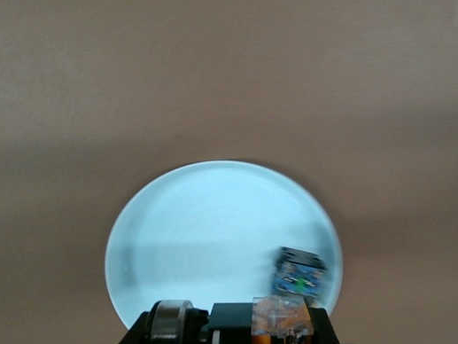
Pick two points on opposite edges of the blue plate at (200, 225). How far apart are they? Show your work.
True size ~ 17.4 cm
Opposite edges: (106, 249), (336, 233)
Size in the image = sqrt((336 - 106)**2 + (249 - 233)**2) = 231 px
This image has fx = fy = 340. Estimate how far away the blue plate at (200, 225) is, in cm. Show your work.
Depth = focal length * true size / size in the image = 340 * 17.4 / 231 = 25.6 cm
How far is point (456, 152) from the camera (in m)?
0.271
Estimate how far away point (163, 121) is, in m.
0.255
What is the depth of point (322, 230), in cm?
27.0
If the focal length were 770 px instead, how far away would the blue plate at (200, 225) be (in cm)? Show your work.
Depth = focal length * true size / size in the image = 770 * 17.4 / 231 = 58.0 cm
